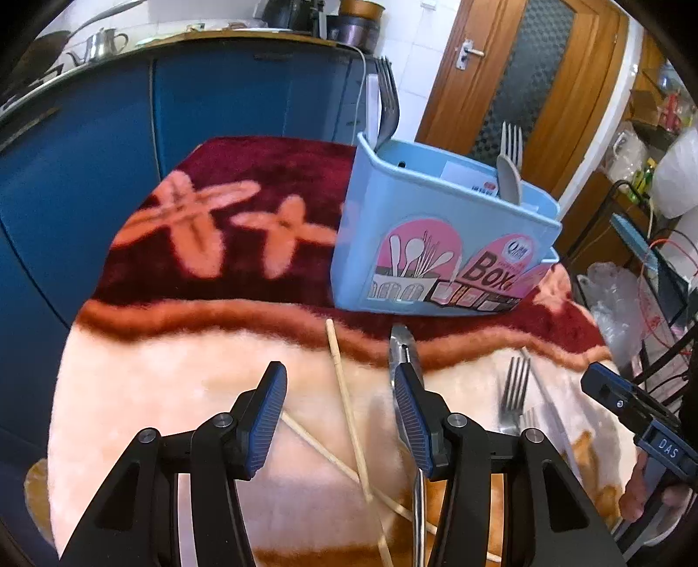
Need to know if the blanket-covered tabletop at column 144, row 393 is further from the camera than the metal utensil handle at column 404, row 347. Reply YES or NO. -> NO
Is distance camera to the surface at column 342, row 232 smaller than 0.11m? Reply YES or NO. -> NO
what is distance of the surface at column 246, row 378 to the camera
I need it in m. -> It's roughly 0.142m from the lens.
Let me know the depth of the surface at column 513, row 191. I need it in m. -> Around 0.160m.
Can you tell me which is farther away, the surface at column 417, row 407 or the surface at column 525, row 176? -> The surface at column 525, row 176, by depth.
